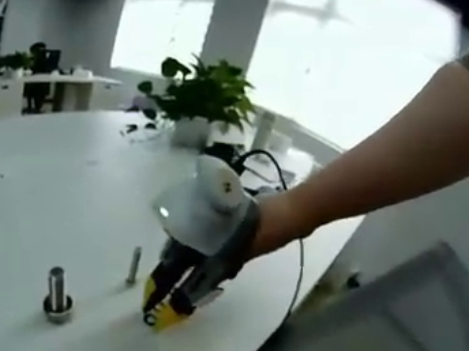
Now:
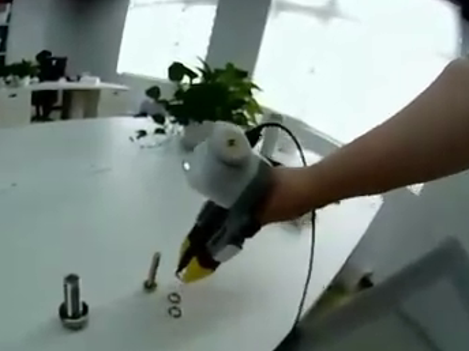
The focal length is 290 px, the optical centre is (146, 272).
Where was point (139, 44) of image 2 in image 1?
[134, 38]
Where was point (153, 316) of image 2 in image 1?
[135, 311]
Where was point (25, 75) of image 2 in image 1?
[18, 67]
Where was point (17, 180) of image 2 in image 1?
[5, 172]
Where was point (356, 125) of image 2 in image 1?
[349, 129]
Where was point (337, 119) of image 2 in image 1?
[330, 119]
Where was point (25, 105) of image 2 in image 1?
[17, 97]
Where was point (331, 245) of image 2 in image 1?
[320, 245]
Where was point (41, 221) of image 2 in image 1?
[28, 213]
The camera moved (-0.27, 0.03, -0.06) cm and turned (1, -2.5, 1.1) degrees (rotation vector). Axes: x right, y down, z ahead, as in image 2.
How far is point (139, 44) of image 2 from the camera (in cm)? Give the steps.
Match in image 1: (134, 38)
Lens distortion: too large to triangulate
Depth by eye: about 325.8 cm
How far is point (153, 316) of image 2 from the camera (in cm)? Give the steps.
Match in image 1: (135, 311)
Lens distortion: small
Without the rotation = (135, 311) rotated by (-1, 2.5, -1.1) degrees = (148, 316)
Disparity in x = 148 - 153 = -5 px, too small to triangulate
Depth by eye: about 36.8 cm
